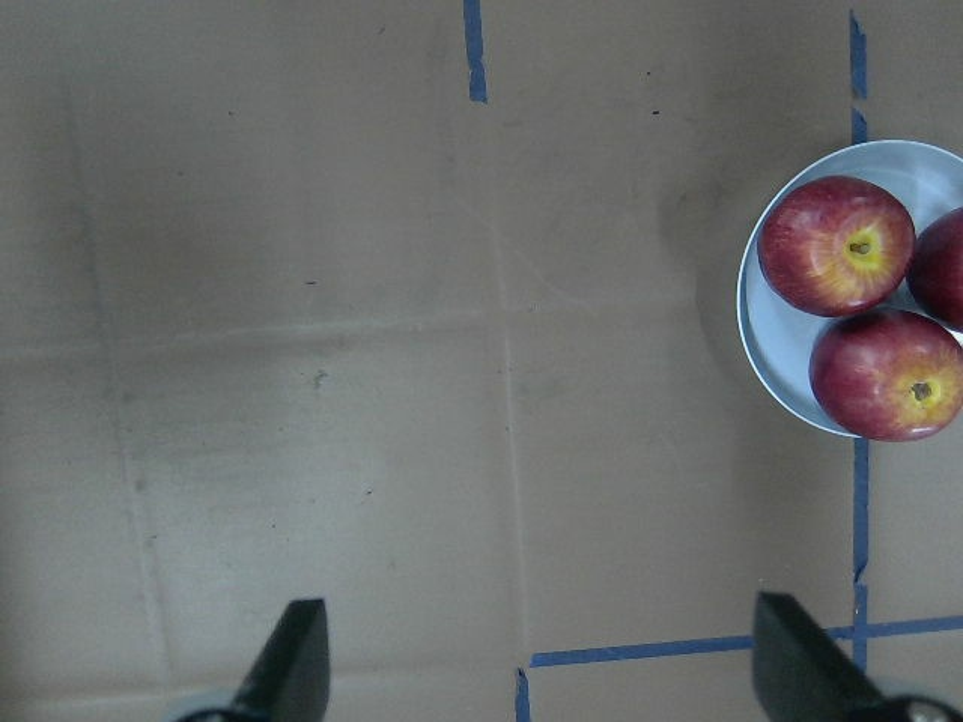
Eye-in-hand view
By how much, and which way, is the small pale plate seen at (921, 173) off to the side of the gripper, in centimeters? No need to be exact.
right: 25 centimetres
Which direction and how far sideways to align the fingertips with the paler apple seen at (837, 239), in centimeters? No need to be exact.
right: 17 centimetres
How deep is the small pale plate relative to the fingertips, in the gripper's pointing direction, in centimeters? No need to be exact.
29 centimetres
how far do I still have to push forward to be even with the paler apple seen at (837, 239)
I need it in centimeters. No need to be exact.
22 centimetres
What's the vertical misalignment between the gripper heading and the small pale plate, seen in the wrist cam, in centimeters? No need to be exact.
up: 15 centimetres
